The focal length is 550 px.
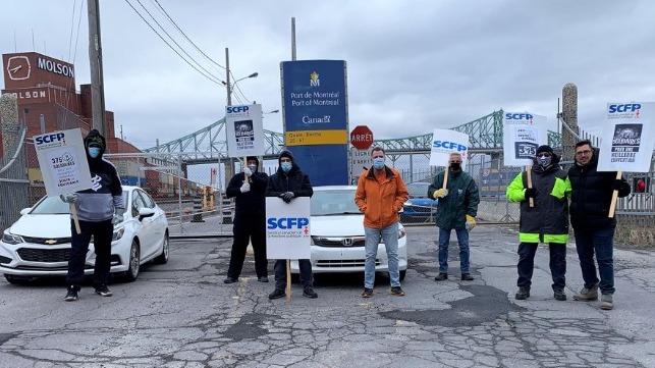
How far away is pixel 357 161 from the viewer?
14375mm

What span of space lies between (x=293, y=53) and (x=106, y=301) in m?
19.4

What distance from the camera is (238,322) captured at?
5.57 m

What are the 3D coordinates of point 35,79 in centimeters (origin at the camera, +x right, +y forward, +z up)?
(-3407, 6462, 1223)

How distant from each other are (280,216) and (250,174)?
100 cm

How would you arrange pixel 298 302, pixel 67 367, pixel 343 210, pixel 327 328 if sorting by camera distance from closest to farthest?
1. pixel 67 367
2. pixel 327 328
3. pixel 298 302
4. pixel 343 210

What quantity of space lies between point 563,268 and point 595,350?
1989mm

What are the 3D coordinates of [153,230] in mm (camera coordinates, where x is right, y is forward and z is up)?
(-2795, 8898, -752)

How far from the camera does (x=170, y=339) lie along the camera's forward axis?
4.98m

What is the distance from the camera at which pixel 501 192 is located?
19031 millimetres

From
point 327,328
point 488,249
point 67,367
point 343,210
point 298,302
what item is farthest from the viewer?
point 488,249

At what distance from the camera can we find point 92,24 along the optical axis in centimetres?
1363

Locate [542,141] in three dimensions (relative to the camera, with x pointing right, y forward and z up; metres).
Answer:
(2.85, 7.34, 0.57)

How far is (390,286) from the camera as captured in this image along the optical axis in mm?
7223

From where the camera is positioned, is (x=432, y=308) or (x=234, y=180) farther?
(x=234, y=180)

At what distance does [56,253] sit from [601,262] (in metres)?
6.63

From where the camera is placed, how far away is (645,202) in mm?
11766

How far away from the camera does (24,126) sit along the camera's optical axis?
12.8 m

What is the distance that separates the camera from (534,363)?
14.0 ft

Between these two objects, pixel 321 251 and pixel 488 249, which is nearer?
pixel 321 251

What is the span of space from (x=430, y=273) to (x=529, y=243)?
85.3 inches

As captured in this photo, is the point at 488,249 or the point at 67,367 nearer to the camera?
the point at 67,367

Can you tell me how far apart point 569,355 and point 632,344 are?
0.74 m
